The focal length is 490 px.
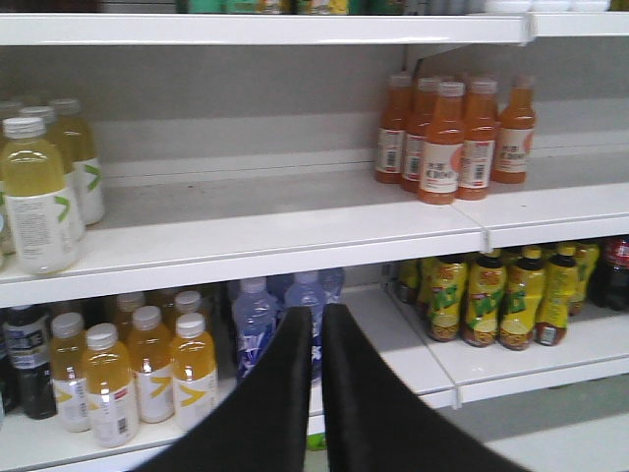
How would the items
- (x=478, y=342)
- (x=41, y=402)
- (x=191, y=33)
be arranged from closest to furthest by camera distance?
(x=191, y=33) < (x=41, y=402) < (x=478, y=342)

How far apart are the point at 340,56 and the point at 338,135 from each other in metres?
0.149

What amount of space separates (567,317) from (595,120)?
0.453 meters

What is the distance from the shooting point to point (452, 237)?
0.744m

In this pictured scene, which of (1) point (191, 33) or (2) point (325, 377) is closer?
(2) point (325, 377)

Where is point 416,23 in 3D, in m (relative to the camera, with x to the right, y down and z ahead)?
(0.128, -0.244, 0.604)

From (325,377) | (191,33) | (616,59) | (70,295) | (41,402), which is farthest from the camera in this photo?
(616,59)

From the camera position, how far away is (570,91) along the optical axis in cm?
103.3

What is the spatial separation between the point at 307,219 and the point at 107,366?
1.169 feet

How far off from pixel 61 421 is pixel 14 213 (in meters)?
0.352

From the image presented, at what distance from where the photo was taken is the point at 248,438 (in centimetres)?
6.6

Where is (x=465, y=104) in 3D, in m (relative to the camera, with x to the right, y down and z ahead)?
(0.256, -0.194, 0.819)

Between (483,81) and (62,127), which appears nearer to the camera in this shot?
(62,127)

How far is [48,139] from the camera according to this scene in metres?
0.581

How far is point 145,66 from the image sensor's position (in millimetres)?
817

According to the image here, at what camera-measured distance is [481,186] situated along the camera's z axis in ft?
2.786

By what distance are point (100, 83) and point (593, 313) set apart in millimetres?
1069

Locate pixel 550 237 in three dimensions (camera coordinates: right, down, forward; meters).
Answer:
(0.386, 0.027, 0.794)

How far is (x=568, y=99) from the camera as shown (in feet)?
3.415

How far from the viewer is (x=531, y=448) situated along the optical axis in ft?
3.421

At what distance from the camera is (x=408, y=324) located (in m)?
1.013

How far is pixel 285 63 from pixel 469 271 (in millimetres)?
513

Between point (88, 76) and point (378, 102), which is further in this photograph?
point (378, 102)
